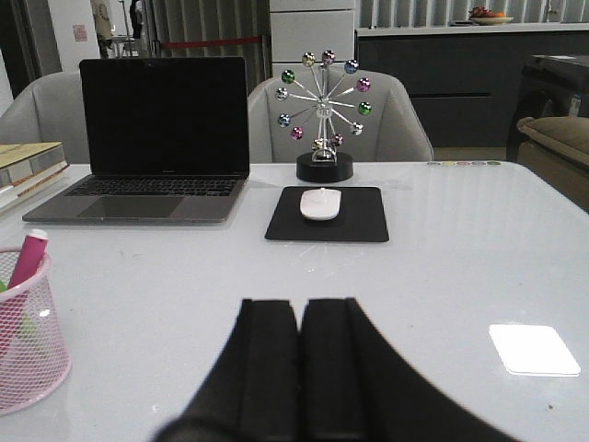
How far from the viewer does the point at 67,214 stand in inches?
26.22

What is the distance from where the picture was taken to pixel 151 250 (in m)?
0.570

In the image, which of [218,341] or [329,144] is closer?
[218,341]

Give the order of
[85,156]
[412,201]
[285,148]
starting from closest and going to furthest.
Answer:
[412,201], [285,148], [85,156]

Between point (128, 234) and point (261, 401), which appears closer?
point (261, 401)

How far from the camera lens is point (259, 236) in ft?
1.963

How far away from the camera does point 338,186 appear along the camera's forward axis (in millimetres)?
763

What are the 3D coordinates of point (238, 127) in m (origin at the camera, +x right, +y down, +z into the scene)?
(-0.093, -0.145, 0.792)

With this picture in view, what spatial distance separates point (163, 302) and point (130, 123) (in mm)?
454

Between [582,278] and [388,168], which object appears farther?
[388,168]

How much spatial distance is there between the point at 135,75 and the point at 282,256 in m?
0.459

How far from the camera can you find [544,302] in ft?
1.447

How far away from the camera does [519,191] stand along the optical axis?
712 mm

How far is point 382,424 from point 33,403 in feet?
1.194

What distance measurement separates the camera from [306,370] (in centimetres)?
9.0

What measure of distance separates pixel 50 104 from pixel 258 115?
0.566 metres

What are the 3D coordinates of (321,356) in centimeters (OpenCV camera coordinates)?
(0.6, 3.0, 9.3)

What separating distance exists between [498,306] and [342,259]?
171mm

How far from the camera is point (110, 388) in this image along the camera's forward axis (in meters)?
0.359

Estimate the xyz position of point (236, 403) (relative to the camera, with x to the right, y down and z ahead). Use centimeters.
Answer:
(-0.9, 3.3, 7.8)

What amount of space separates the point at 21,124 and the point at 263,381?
126.0cm

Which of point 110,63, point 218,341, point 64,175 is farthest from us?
point 64,175

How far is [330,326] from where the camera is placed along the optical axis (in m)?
0.103
